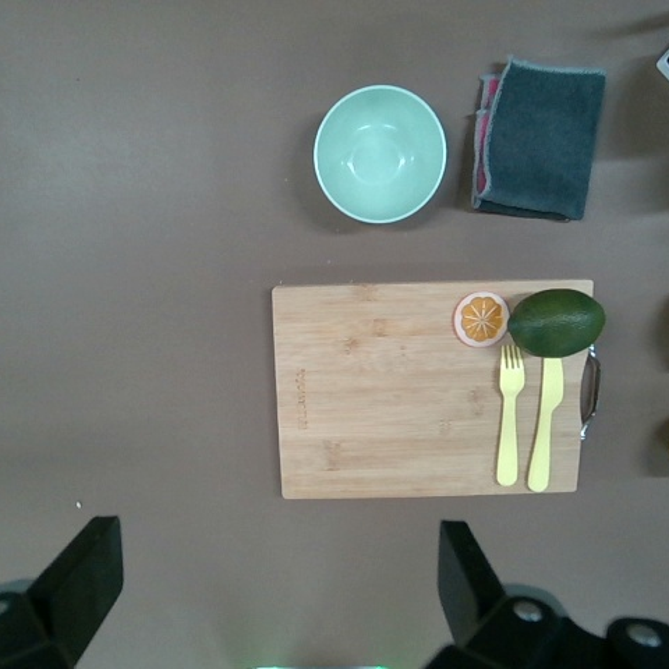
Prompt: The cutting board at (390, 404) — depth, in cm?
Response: 57.6 centimeters

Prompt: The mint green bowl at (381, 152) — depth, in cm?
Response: 52.4 centimeters

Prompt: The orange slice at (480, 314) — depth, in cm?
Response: 55.0 centimeters

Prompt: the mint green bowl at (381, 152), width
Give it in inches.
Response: 4.8 inches

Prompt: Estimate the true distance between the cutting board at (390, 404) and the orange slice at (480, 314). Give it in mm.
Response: 132 millimeters

